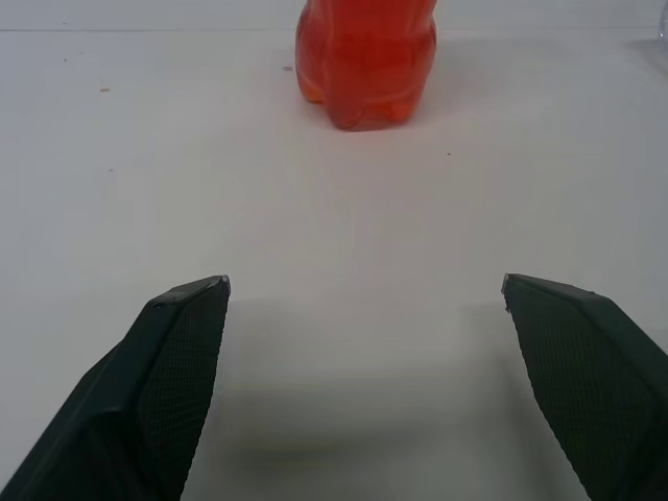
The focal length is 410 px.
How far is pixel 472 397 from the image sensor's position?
0.11m

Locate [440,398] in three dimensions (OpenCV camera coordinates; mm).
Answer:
(29, 39, 110)

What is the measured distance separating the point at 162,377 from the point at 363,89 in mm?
147

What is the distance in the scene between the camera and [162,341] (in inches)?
2.60

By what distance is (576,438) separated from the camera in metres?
0.07

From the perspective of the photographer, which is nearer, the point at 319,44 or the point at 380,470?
the point at 380,470

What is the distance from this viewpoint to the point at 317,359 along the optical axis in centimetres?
11.4

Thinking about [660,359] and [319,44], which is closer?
[660,359]

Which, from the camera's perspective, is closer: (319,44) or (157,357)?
(157,357)

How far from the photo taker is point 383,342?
12.0cm

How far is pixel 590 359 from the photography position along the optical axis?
70 millimetres

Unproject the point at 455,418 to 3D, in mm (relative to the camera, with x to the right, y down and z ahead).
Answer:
(31, 43, 106)

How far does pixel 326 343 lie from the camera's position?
0.12m

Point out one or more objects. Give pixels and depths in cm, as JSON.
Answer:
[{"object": "red drink", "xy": [366, 57], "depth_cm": 16.2}]

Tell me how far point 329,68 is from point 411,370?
4.88 inches

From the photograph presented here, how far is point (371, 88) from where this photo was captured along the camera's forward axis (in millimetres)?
174

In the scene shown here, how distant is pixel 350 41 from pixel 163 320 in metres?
0.13
